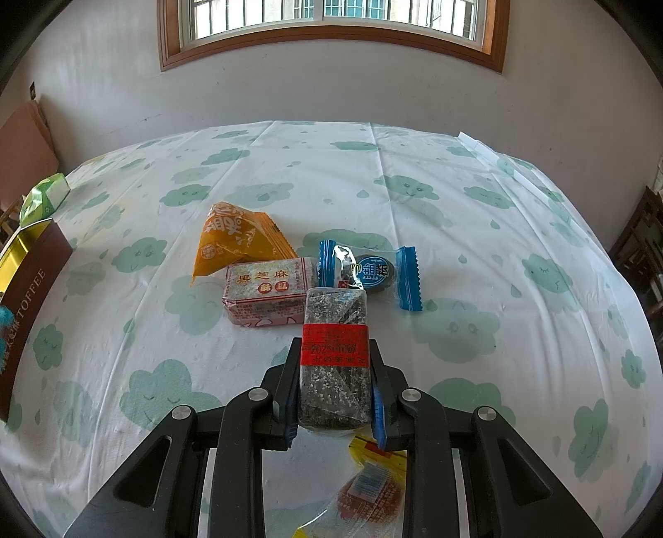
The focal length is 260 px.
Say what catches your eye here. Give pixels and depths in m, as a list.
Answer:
- cloud-print cloth [456,206]: 0.229 m
- blue-ended candy [371,274]: 0.142 m
- pink sesame block [269,296]: 0.124 m
- orange packet [239,239]: 0.150 m
- red label [335,355]: 0.093 m

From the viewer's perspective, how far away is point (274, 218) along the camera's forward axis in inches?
8.05

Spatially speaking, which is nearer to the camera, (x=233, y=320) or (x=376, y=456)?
(x=376, y=456)

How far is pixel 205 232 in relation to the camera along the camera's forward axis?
14.5cm

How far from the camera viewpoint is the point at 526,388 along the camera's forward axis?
11.2 centimetres

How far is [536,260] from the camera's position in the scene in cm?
18.5

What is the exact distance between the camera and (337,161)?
11.10 inches

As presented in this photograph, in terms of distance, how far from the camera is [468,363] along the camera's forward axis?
0.414 feet

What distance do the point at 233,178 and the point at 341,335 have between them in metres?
0.236

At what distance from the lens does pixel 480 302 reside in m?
0.154

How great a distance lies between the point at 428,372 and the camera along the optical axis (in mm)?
124

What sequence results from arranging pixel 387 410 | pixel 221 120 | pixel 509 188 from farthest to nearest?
pixel 221 120 → pixel 509 188 → pixel 387 410

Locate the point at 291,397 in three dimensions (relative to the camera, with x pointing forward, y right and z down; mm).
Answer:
(79, -14, 39)

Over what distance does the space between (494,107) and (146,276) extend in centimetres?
127.0

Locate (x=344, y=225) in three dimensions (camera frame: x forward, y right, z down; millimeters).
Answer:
(200, 10, -44)

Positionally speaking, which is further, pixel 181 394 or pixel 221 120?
pixel 221 120

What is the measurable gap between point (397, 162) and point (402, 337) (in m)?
0.237

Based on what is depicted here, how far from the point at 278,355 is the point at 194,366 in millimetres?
50
